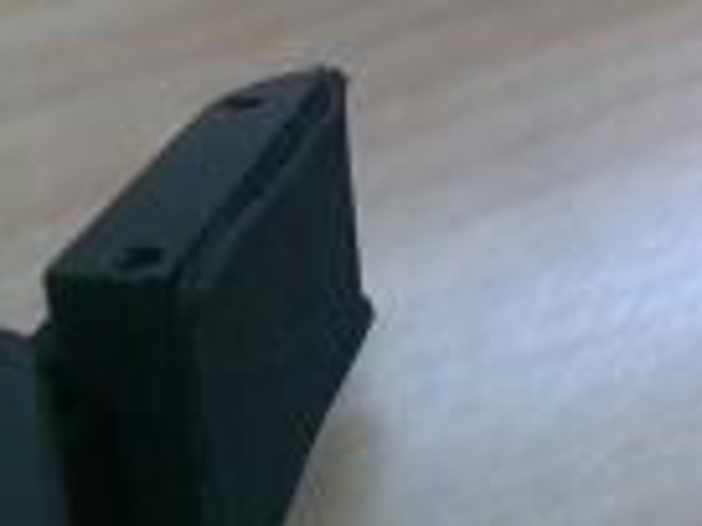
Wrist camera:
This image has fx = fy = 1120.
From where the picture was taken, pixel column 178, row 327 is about 7.3 cm away.
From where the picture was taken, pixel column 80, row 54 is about 14.1 cm away.
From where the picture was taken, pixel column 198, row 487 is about 7.7 cm away.
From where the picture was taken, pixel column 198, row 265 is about 7.5 cm away.
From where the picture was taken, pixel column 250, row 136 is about 8.8 cm away.
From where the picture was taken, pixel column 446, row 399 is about 12.2 cm away.
